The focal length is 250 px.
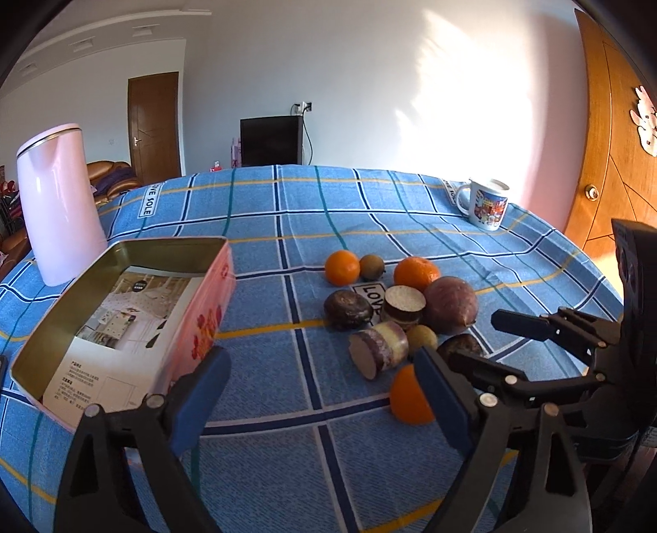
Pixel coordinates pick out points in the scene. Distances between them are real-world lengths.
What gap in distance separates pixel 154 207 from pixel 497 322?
498 millimetres

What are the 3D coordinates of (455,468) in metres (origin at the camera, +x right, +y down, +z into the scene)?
(0.078, 0.110, 0.100)

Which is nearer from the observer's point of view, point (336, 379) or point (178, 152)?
point (336, 379)

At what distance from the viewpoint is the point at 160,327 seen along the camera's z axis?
0.589 feet

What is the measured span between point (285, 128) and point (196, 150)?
2.384m

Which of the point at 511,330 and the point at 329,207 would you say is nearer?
the point at 511,330

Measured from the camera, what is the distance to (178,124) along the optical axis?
3.081m

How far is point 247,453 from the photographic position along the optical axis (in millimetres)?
111

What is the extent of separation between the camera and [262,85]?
5.436ft

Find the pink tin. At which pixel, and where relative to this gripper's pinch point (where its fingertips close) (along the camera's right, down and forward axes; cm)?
[173, 241], offset (-14.8, -7.4, 8.8)

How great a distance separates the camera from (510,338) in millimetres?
188

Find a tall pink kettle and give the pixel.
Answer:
(57, 201)

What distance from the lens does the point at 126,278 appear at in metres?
0.223

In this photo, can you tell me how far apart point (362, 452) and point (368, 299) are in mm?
142

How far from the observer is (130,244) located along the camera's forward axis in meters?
0.217

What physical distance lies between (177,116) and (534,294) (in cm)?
471.2

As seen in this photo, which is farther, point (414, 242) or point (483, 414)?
point (414, 242)

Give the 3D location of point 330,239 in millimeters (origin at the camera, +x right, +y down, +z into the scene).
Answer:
(12, -53, 324)

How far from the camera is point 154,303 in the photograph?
20.2cm
